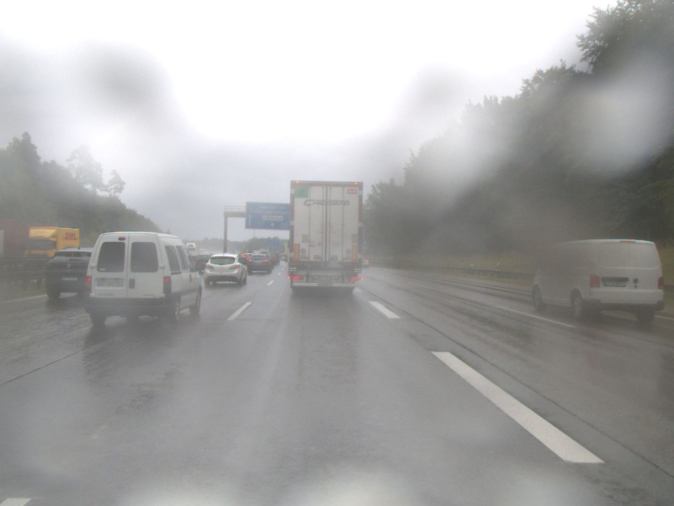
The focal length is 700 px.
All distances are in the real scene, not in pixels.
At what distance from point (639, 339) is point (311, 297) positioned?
39.0 feet

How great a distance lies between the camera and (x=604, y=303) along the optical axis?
16004 mm

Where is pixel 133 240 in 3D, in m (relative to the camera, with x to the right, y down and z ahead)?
(-4.03, -0.24, 13.88)

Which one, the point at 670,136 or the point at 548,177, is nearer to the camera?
the point at 670,136

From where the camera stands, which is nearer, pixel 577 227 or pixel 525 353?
pixel 525 353

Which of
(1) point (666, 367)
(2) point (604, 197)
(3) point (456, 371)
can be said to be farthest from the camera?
(2) point (604, 197)

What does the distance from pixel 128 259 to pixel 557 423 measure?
31.8ft

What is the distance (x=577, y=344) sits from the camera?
1623cm

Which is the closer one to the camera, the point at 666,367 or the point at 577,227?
the point at 666,367

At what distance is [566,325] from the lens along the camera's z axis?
18.5 meters

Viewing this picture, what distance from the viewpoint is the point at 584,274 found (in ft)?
56.4

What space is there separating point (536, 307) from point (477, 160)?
58.7 metres

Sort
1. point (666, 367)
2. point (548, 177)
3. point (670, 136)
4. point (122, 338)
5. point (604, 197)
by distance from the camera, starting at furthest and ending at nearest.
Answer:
point (548, 177) > point (604, 197) > point (670, 136) > point (666, 367) > point (122, 338)

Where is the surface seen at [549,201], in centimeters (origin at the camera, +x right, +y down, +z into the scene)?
(2009, -468, 6678)

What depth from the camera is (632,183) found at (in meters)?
49.0

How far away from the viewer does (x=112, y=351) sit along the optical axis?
1370 centimetres

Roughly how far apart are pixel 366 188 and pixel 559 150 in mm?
40897

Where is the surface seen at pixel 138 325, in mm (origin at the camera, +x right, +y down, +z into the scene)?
(-3938, 1368, 13900)

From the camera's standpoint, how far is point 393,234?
2499cm

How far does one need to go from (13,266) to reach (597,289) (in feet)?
63.8

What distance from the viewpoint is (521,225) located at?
6878cm

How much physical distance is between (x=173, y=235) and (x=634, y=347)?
10464 millimetres

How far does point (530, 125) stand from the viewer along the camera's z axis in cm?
6516
